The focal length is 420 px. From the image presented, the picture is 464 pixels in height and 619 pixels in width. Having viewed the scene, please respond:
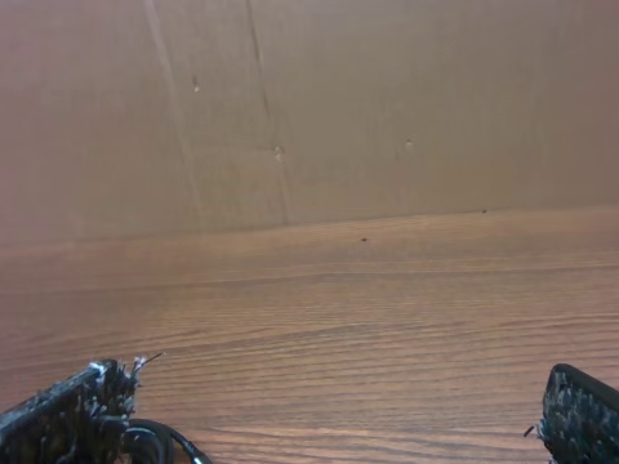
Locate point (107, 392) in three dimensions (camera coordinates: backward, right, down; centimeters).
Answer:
(-8.7, -4.0, 3.2)

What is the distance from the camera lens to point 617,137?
52.3cm

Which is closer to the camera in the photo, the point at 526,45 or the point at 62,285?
the point at 526,45

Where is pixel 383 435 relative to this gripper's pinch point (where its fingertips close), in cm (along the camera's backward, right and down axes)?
(-19.9, 4.6, 11.0)

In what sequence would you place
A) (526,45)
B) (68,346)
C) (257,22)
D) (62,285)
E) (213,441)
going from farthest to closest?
1. (62,285)
2. (257,22)
3. (526,45)
4. (68,346)
5. (213,441)

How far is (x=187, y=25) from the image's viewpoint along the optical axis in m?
0.58

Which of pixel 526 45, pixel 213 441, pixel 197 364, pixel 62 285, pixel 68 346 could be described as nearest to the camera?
pixel 213 441

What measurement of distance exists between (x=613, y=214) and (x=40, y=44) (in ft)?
2.73

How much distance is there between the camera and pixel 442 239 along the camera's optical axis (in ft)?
1.77

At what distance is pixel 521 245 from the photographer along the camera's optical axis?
0.49 m

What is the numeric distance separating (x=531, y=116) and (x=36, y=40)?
2.306 feet

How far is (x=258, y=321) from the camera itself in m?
0.45

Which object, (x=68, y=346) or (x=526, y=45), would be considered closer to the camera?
(x=68, y=346)

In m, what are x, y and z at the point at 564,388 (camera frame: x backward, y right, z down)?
(-0.083, 0.053, 0.033)

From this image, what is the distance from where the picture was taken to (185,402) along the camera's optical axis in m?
0.36

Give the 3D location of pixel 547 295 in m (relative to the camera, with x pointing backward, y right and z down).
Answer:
(-0.397, 0.237, 0.064)

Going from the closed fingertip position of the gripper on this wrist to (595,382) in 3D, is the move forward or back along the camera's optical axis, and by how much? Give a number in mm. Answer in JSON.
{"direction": "back", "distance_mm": 18}

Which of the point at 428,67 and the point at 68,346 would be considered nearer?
the point at 68,346

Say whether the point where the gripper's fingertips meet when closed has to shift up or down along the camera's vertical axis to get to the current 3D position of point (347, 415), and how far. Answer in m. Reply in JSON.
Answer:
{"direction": "down", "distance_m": 0.105}

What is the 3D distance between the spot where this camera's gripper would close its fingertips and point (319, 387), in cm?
26.9

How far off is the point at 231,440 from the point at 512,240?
39.5cm

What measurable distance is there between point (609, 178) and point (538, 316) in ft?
1.00

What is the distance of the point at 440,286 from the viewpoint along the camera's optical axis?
446 mm

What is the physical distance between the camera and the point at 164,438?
29.8 cm

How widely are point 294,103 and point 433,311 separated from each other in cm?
34.8

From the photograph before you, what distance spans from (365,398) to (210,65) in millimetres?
485

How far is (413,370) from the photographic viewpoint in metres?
0.34
